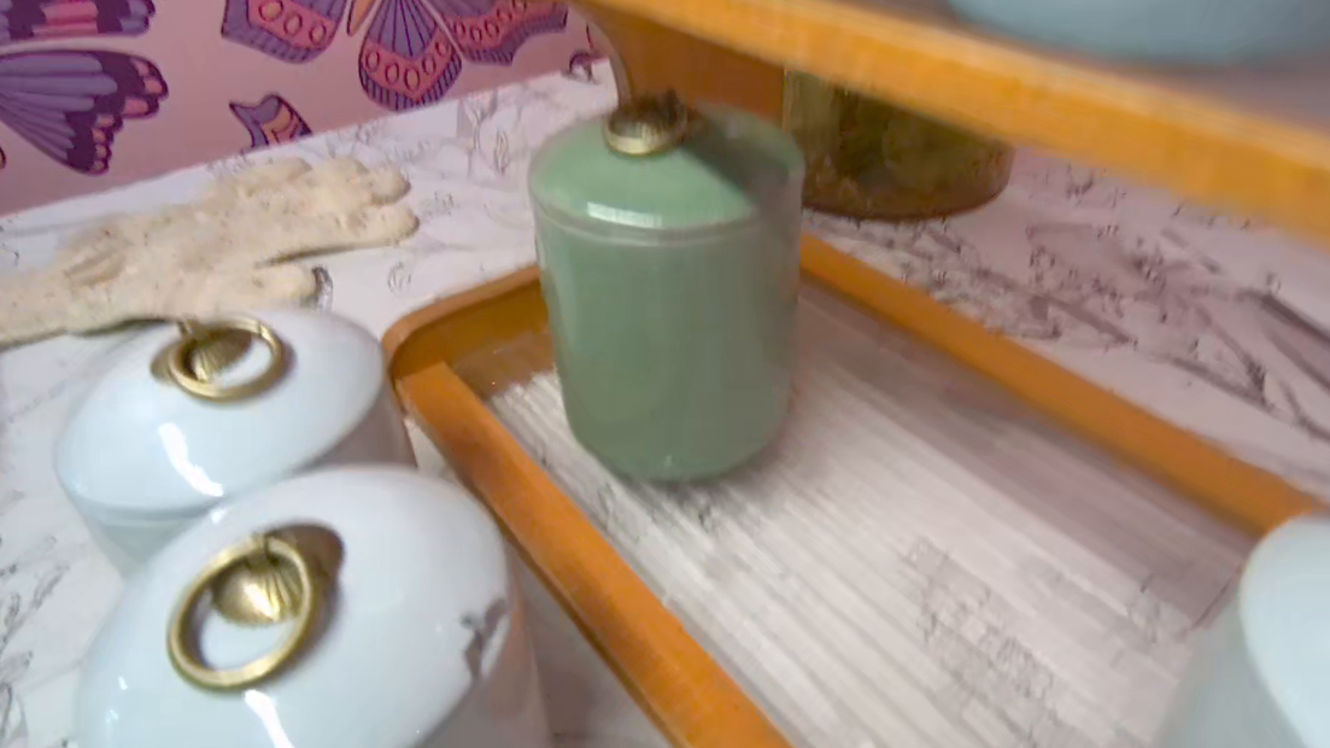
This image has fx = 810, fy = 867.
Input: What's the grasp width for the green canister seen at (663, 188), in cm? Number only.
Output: 7.4
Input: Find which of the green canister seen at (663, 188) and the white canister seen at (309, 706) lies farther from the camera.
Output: green canister
